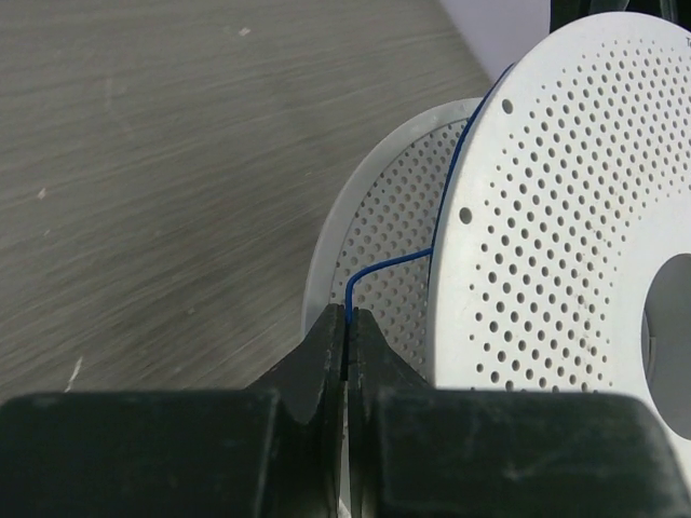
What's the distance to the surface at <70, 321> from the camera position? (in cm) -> 29.3 cm.
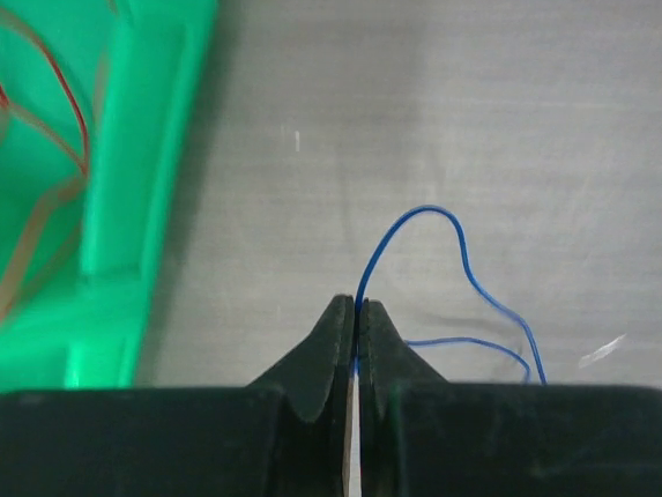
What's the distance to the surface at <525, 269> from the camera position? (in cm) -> 21.7 cm.
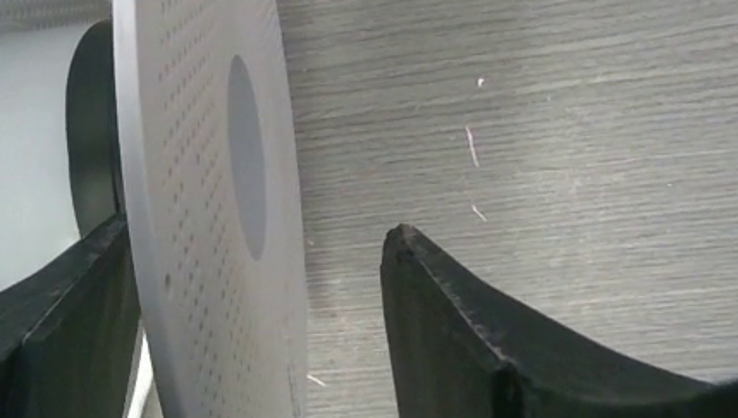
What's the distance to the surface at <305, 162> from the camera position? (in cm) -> 29.7 cm.
